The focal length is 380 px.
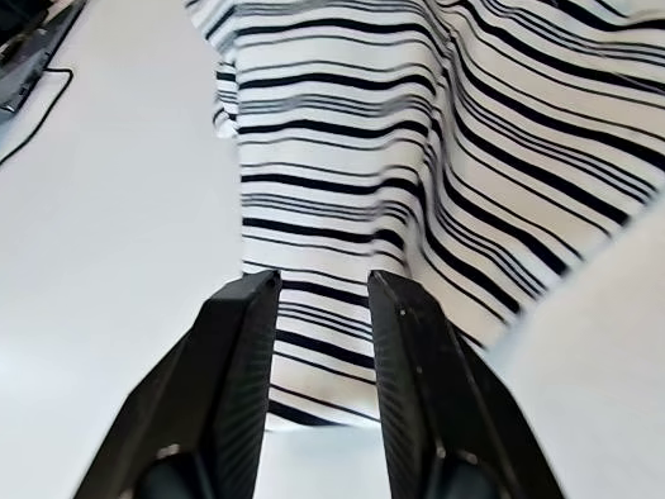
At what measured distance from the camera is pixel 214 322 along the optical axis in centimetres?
6.9

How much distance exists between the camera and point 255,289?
80mm

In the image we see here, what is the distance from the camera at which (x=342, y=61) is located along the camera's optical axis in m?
0.153

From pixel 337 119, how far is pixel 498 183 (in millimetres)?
65

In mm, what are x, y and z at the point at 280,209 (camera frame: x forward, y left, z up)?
(150, 20, 15)

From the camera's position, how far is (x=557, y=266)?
12.1 centimetres

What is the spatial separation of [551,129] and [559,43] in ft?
0.135

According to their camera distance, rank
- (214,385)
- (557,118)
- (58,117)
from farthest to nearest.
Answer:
(58,117), (557,118), (214,385)

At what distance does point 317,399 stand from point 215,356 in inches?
2.81

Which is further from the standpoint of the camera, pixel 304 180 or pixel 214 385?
pixel 304 180

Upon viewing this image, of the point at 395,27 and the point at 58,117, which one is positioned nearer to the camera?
the point at 395,27

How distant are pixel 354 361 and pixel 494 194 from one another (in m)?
0.079

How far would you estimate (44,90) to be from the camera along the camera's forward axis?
1.657 feet

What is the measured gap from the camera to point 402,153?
0.146 metres

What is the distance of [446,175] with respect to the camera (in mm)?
152

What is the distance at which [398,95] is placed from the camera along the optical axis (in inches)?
5.95

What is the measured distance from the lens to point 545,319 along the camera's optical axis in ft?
0.383

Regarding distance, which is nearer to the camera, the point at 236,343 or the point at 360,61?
the point at 236,343

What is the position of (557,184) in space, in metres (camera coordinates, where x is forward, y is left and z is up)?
(0.132, -0.077, 0.022)

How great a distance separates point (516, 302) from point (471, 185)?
1.87 inches

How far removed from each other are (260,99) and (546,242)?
120 mm

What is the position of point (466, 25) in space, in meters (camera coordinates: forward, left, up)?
(0.184, -0.063, 0.104)

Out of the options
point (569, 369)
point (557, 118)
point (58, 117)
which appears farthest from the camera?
point (58, 117)
